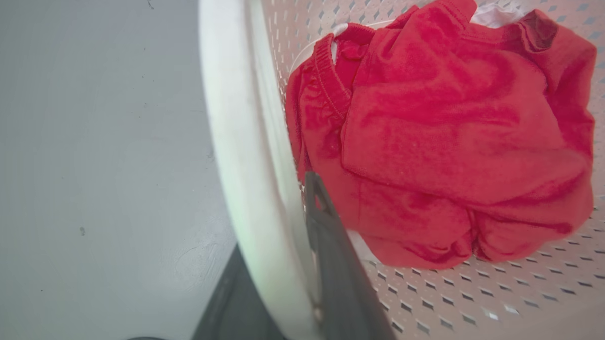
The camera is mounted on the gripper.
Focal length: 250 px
The camera sees the point at (x=196, y=79) at a depth of 40.8 cm.
distance from the point at (x=41, y=41) to the point at (x=100, y=12) is roughly 11.9 cm
The distance from the camera to the point at (x=85, y=139) comes out to 40.2 cm.
The range from the camera to the point at (x=135, y=69) is 40.8 cm.
The distance separating the point at (x=196, y=79) and the point at (x=63, y=38) is roughly 25.6 cm.
Relative to the camera, the point at (x=63, y=38) sits at a depth of 40.1 cm.
The distance separating the point at (x=135, y=69) and the point at (x=85, y=124) is roughly 12.8 cm.
